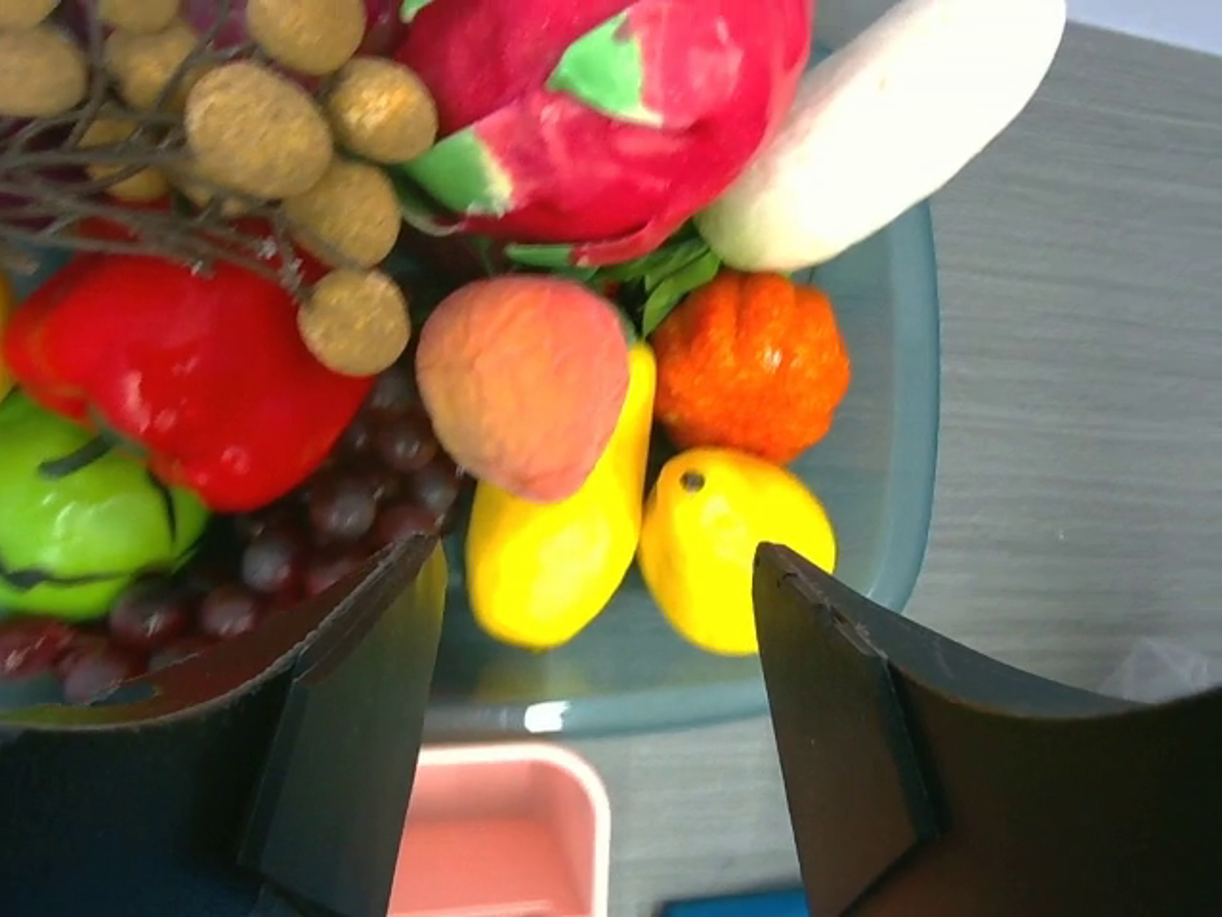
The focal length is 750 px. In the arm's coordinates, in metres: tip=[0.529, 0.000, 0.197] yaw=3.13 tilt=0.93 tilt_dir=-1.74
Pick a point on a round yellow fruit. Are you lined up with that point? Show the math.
Round yellow fruit: pixel (718, 501)
Going straight down, the gripper lands at: (529, 528)
Gap right in the image: about 0.064 m
Gap up in the image: about 0.010 m
Image right, in the arm's axes = (cos(yaw), sin(yaw)) = (cos(3.13), sin(3.13)) = (-1.000, 0.012)
Image up, in the arm's axes = (-sin(yaw), cos(yaw)) = (-0.012, -1.000)
Move = gap right * image right + gap up * image up = 0.064 * (-1.000, 0.012) + 0.010 * (-0.012, -1.000) = (-0.064, -0.009) m
New position = tip + move = (0.529, 0.000) + (-0.064, -0.009) = (0.465, -0.009) m
Distance to move = sqrt((-0.064)^2 + (-0.009)^2) = 0.065 m
Lined up (within 0.02 m)? 0.065 >= 0.02, so no
